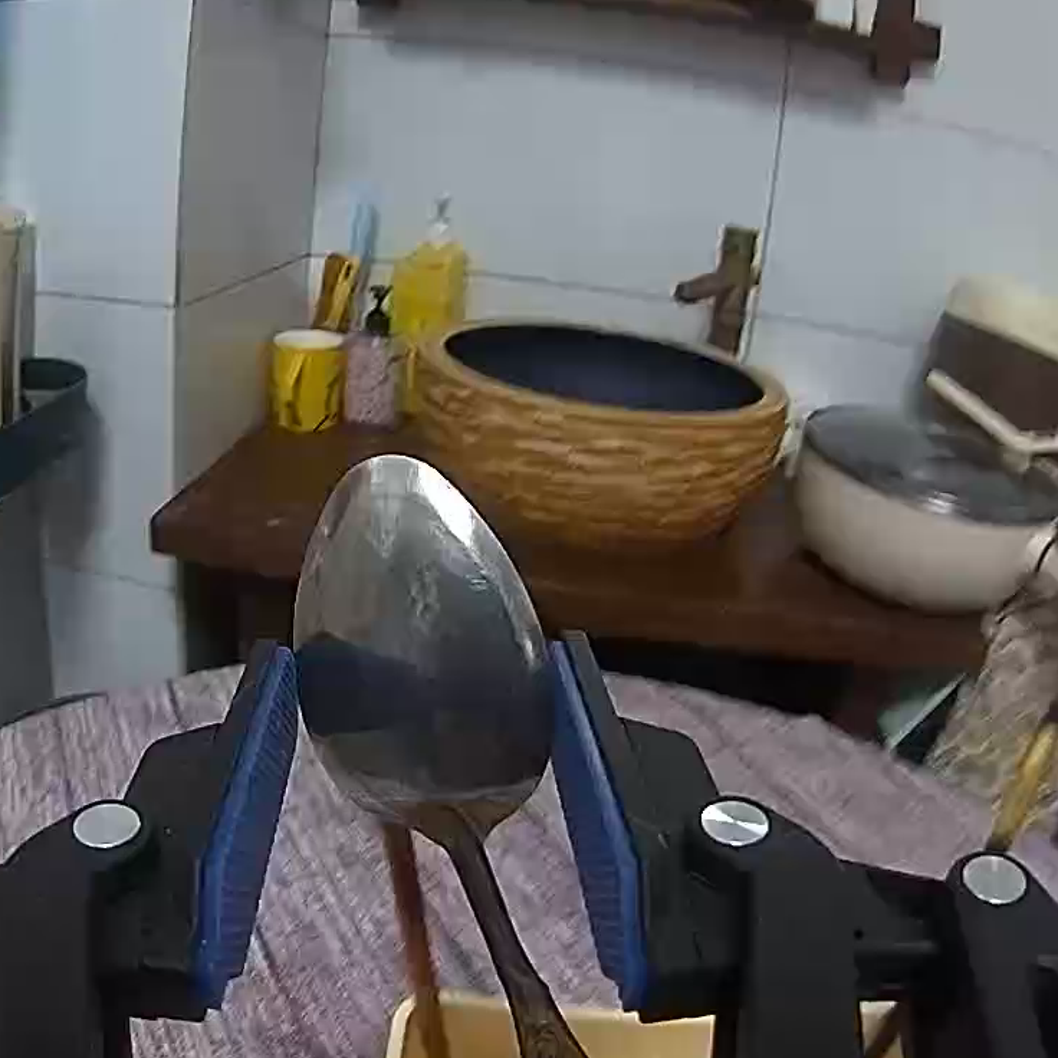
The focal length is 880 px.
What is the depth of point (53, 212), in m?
0.771
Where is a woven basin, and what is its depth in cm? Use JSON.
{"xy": [580, 431], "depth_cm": 71.5}
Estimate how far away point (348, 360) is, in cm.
103.1
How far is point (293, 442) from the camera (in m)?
0.988
